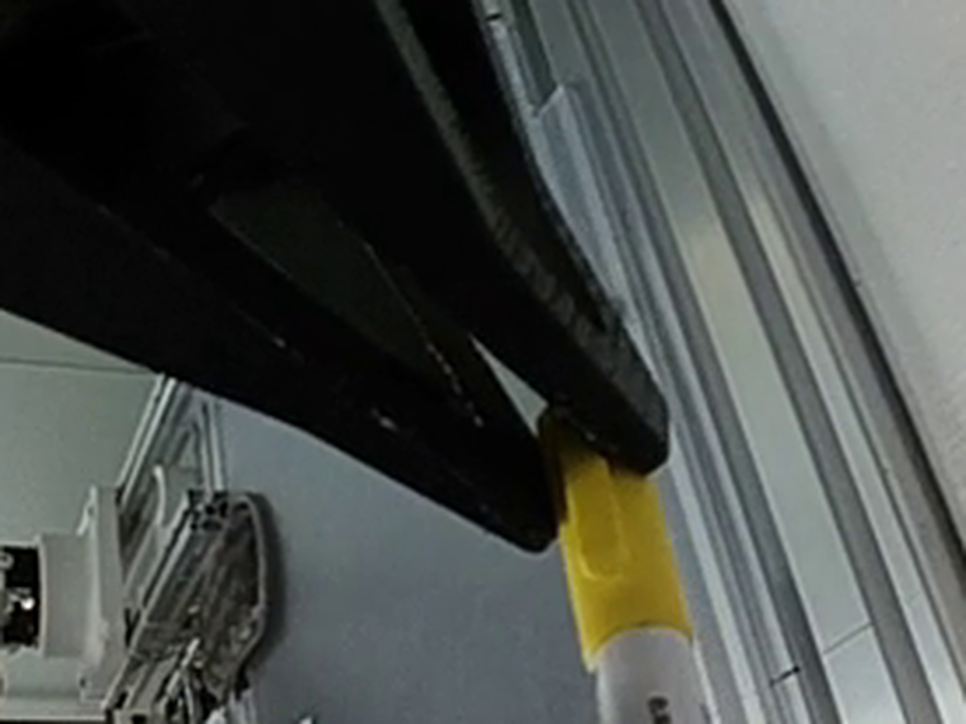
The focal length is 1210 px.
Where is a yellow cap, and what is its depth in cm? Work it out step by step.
Location: (617, 561)
Endpoints: (561, 546), (667, 522)
Size in pixels = √((667 - 561)² + (546 - 522)²) = 109 px
Physical size ≈ 1.1 cm
Depth = focal length × physical size / size in pixels = 1210 × 1.1 / 109 = 12.2 cm
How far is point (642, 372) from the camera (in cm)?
12.9
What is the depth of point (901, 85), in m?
0.28
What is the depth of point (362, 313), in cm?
12.0
